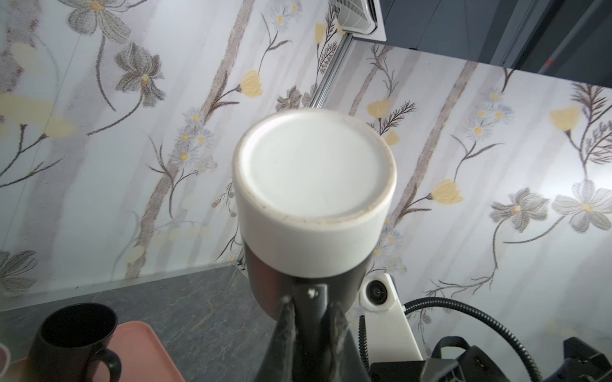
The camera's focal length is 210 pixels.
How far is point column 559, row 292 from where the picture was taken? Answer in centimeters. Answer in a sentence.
That's 50.8 cm.
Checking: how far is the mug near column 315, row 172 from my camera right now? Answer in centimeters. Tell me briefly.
Depth: 7.8 cm.
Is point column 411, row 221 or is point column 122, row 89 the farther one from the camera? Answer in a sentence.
Point column 411, row 221 lies farther out.
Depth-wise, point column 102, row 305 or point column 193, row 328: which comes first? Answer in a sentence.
I'd say point column 102, row 305.
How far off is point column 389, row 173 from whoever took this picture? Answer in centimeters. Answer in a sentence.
The depth is 7.8 cm.
